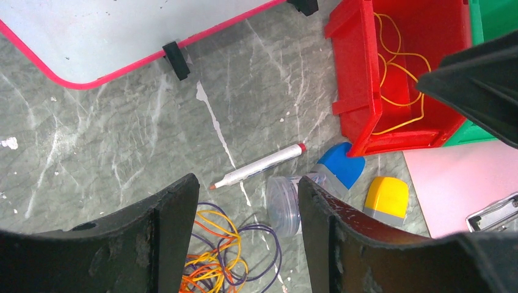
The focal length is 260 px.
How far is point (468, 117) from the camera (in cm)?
18.2
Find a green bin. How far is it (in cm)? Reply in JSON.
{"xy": [493, 12], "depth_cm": 33.5}
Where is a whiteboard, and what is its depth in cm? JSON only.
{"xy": [92, 39], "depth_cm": 20.8}
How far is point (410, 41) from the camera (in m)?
0.320
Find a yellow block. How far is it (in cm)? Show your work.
Pixel: (387, 195)
Endpoints: (368, 189), (408, 200)
Size in pixels = √((408 - 368)² + (200 - 189)²) = 41 px
Physical size ≈ 4.6 cm
Distance = focal length · physical size / size in pixels = 260 · 4.6 / 41 = 29.2 cm
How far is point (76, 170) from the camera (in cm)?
24.9
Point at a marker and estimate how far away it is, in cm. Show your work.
Pixel: (294, 151)
Endpoints: (209, 188), (305, 146)
Size in pixels = √((305 - 209)² + (188 - 146)²) = 105 px
Physical size ≈ 11.2 cm
Distance = focal length · physical size / size in pixels = 260 · 11.2 / 105 = 27.7 cm
